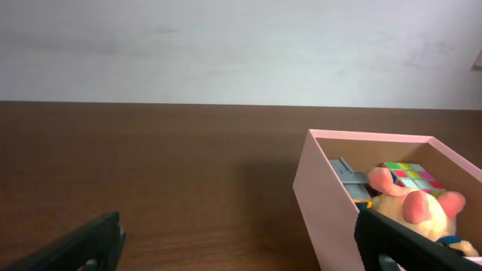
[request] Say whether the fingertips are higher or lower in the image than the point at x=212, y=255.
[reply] Higher
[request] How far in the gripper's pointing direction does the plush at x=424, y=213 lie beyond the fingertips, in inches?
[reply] Approx. 3.9 in
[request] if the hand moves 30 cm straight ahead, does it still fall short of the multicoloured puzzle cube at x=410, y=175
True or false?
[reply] False
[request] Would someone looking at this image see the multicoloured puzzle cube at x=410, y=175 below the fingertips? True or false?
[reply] False
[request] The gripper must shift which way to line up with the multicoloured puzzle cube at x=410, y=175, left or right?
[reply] Right
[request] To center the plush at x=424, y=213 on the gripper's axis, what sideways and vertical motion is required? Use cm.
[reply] Right: 16.9 cm and down: 9.1 cm
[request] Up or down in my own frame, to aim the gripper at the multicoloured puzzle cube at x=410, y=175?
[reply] Down
